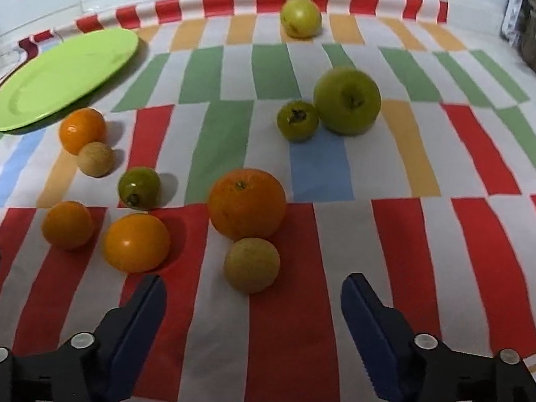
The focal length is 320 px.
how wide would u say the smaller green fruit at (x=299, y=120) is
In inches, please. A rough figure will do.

1 inch.

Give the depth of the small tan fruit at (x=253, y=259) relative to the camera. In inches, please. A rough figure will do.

6 inches.

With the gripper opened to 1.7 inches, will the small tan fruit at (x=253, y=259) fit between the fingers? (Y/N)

Y.

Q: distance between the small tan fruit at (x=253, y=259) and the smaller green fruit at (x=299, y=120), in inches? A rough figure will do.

4 inches.

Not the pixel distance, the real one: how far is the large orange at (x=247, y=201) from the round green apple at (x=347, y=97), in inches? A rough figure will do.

4 inches.

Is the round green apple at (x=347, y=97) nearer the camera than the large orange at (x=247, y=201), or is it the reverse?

The large orange.

